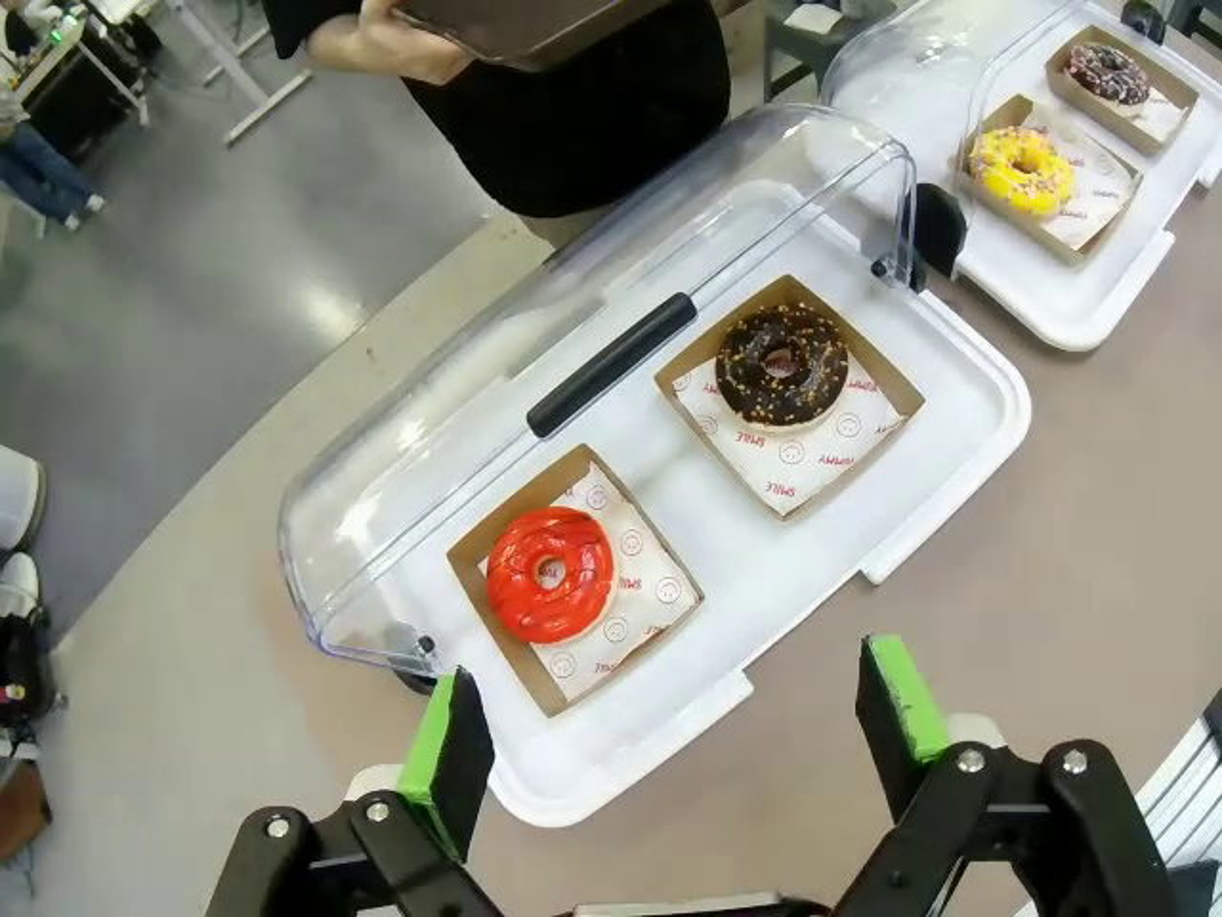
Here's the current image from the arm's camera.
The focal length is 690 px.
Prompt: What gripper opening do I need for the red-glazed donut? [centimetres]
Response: 9

